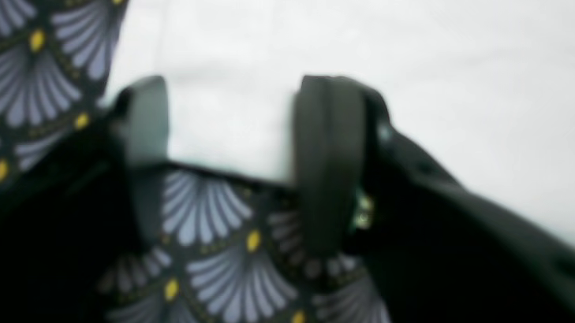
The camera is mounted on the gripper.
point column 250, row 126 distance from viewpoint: 12.1 centimetres
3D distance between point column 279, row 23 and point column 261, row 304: 8.2 centimetres
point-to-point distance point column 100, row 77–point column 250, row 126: 4.6 centimetres
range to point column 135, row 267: 12.4 centimetres
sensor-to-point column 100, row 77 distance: 11.9 centimetres
